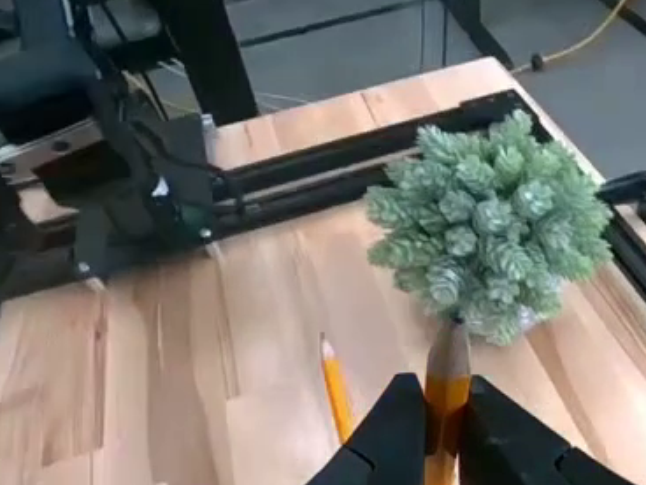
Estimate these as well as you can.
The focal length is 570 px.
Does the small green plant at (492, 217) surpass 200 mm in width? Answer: No.
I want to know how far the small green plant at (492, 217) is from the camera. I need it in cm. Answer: From the lens, the small green plant at (492, 217) is about 32.5 cm away.
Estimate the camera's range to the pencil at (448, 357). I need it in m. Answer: The pencil at (448, 357) lies at roughly 0.094 m from the camera.
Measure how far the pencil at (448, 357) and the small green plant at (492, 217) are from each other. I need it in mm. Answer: Straight-line distance, the pencil at (448, 357) to the small green plant at (492, 217): 242 mm.
